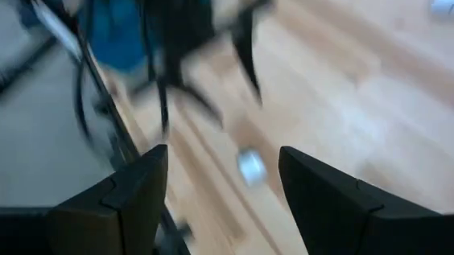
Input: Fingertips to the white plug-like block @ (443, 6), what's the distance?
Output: About 39.3 cm.
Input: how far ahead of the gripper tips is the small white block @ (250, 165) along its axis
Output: About 21.3 cm.
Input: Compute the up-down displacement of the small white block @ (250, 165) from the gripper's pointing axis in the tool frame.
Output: Down by 13.8 cm.
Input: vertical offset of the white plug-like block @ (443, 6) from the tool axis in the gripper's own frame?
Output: Up by 6.6 cm.
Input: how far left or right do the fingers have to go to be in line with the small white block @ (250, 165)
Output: Right by 5.8 cm.
